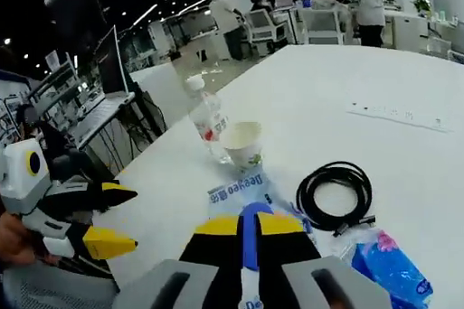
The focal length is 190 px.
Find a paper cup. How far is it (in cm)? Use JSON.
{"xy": [240, 138], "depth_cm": 31.0}
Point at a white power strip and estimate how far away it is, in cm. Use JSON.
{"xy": [399, 116], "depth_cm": 33.2}
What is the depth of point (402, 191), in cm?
21.1
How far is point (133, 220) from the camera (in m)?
0.309
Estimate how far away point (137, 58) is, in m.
4.860
